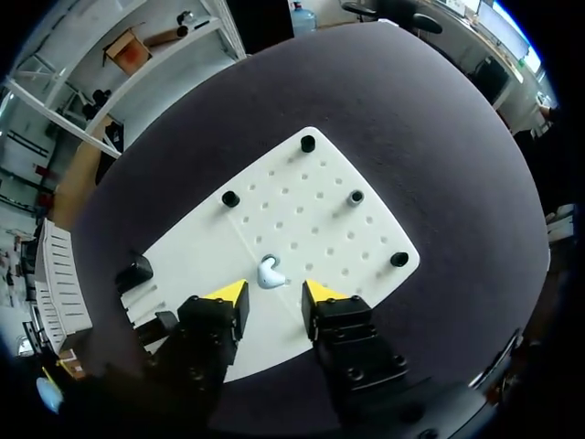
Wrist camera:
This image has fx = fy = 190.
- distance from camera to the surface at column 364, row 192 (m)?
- around 0.15m
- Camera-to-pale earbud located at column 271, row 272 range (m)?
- around 0.12m
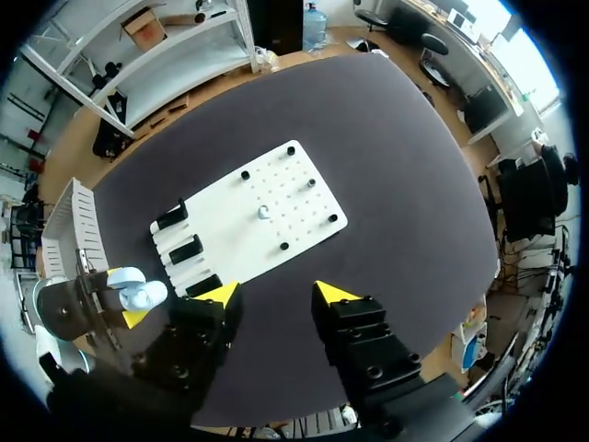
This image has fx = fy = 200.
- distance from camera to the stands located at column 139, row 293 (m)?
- around 0.12m
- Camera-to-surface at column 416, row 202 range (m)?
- around 0.29m
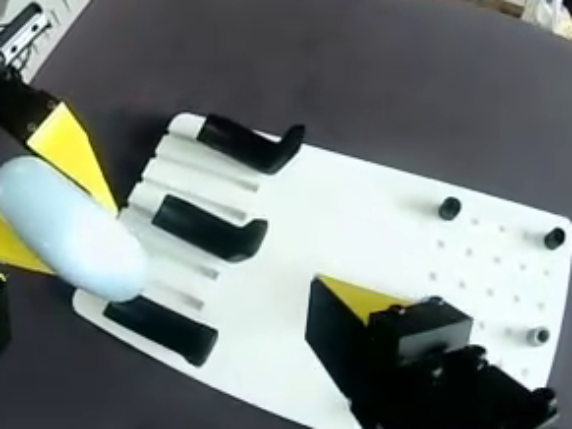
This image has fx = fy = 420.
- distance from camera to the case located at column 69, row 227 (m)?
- around 0.10m
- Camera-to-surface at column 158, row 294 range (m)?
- around 0.24m
